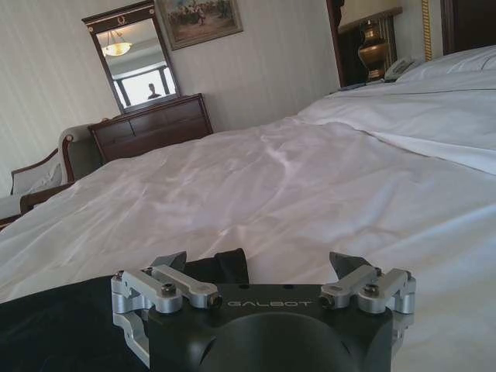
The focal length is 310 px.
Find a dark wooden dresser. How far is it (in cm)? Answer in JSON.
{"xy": [180, 120], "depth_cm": 300.4}
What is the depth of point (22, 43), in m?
3.064
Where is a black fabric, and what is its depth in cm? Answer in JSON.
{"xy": [59, 328], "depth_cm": 31.7}
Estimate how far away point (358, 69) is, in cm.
328.4
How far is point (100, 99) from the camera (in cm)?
328.6
